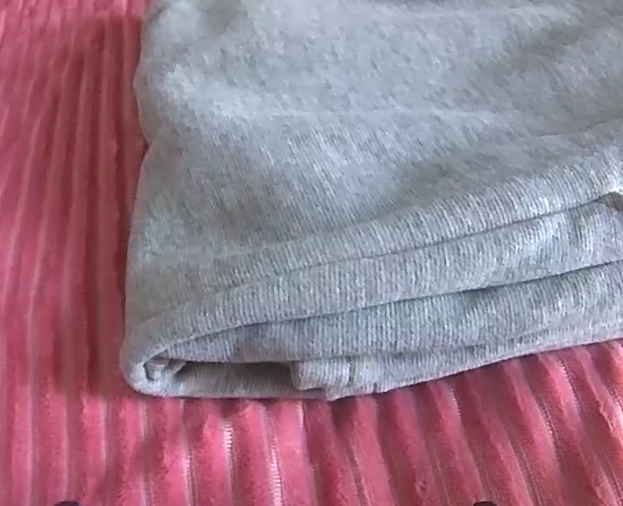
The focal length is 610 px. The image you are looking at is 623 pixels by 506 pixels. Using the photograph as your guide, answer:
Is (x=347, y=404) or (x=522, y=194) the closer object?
(x=522, y=194)

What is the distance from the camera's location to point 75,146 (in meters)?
0.30

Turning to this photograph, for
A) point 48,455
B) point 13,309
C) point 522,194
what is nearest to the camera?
point 522,194

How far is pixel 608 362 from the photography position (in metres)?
0.18

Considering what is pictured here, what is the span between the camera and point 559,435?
17.0 centimetres

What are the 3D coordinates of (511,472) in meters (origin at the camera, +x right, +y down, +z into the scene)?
(0.059, 0.062, 0.164)

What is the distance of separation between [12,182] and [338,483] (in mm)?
225

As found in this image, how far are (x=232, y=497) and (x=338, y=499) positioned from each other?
0.03 metres

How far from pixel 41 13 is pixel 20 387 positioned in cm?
33.4

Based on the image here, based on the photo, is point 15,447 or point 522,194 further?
point 15,447

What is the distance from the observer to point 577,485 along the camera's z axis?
159 mm

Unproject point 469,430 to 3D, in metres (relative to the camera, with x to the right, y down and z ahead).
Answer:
(0.048, 0.052, 0.174)

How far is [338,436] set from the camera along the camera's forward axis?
17.8 centimetres

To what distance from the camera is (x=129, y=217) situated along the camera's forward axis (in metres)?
0.26

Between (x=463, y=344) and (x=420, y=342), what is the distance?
13mm

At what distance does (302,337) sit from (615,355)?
10.7cm

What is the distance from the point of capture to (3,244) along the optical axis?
0.26 metres

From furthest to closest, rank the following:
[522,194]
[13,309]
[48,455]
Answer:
[13,309] > [48,455] > [522,194]

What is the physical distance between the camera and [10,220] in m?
0.27

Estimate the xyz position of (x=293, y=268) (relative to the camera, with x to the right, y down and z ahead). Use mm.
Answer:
(-5, 4, 154)

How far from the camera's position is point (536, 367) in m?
0.18

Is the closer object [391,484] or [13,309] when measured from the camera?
[391,484]

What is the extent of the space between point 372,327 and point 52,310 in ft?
0.44
